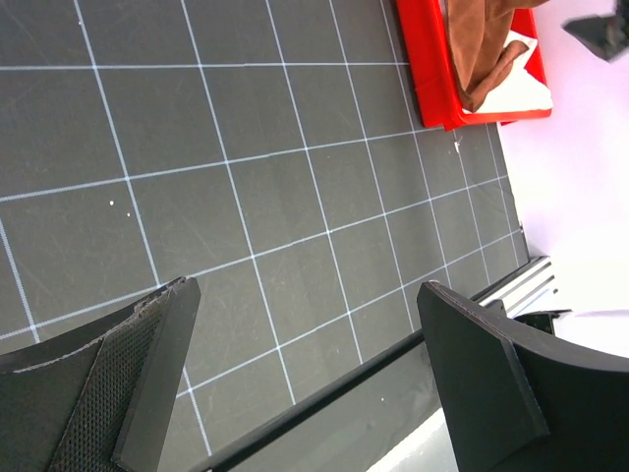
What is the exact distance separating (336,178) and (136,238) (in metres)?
0.257

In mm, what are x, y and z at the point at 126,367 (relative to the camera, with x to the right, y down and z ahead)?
(-46, 31, 93)

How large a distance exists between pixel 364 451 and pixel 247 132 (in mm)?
423

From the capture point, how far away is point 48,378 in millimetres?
66

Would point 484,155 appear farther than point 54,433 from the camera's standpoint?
Yes

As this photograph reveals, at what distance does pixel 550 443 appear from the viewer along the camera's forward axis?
0.070m

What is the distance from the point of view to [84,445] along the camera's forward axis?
7.6 cm

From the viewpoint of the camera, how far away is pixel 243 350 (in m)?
0.418

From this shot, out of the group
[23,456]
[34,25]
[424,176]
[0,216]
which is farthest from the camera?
[424,176]

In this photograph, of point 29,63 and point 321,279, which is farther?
point 321,279

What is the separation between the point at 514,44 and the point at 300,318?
58.0cm

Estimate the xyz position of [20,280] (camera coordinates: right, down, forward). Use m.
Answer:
(-0.244, 0.035, 0.315)

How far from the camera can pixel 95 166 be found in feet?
1.160

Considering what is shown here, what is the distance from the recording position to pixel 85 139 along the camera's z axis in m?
0.351

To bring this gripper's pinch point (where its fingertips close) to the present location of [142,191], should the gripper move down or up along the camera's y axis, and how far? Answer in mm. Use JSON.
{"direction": "up", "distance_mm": 64}

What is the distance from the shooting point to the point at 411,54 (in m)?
0.599

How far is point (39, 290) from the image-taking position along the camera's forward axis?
12.68 inches

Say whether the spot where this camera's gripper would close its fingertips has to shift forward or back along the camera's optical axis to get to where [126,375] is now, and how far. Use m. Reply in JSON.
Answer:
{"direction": "back", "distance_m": 0.056}

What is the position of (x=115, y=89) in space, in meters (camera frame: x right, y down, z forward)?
(-0.193, -0.143, 0.368)

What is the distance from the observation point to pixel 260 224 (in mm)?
442

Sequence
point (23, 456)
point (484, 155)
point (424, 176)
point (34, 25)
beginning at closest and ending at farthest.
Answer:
1. point (23, 456)
2. point (34, 25)
3. point (424, 176)
4. point (484, 155)

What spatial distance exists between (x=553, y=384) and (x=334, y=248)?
43.1cm

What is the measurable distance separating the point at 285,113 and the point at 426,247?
0.293 m

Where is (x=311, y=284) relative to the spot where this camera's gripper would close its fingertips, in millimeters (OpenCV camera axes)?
(-2, 39, 324)

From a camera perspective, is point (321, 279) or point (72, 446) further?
point (321, 279)

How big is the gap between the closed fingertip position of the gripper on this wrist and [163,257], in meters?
0.274

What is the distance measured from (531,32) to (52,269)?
83.2 centimetres
